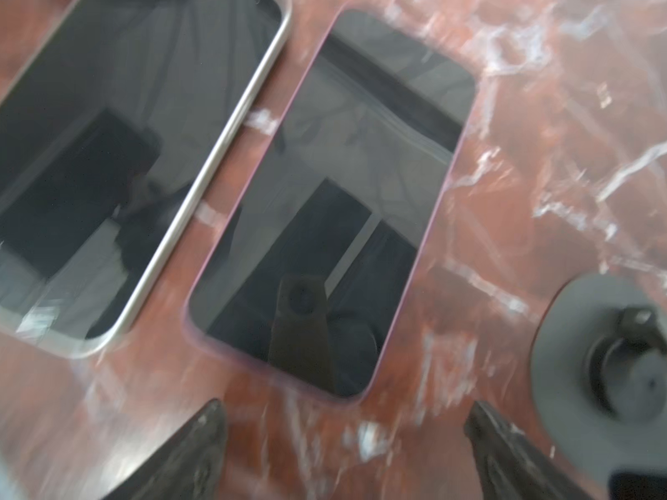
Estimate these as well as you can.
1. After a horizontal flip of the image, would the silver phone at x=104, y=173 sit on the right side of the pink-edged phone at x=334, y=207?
yes
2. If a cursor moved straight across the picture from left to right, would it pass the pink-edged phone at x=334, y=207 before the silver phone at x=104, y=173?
no
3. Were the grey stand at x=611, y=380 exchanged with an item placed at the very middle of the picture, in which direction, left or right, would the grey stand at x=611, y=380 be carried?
left
